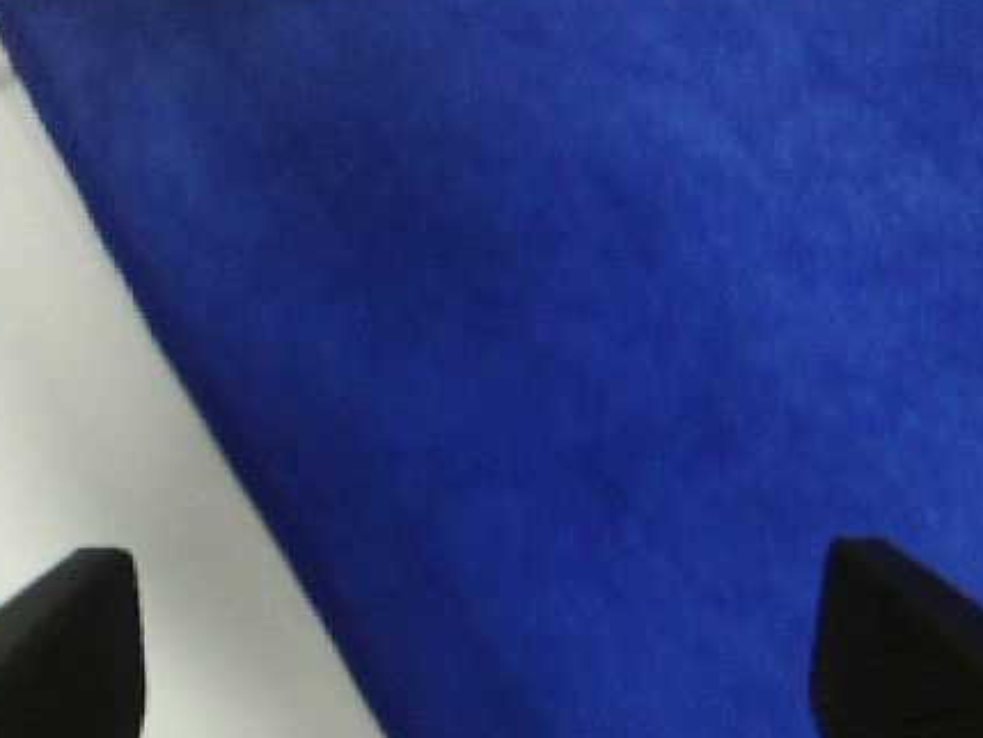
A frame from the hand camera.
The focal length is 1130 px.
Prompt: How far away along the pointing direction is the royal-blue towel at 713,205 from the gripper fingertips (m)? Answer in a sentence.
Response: Looking down the gripper's axis, the fingertips are behind the royal-blue towel at 713,205 by 0.136 meters.

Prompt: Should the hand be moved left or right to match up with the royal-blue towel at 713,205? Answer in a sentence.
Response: With the gripper as reference, the royal-blue towel at 713,205 sits to the right.

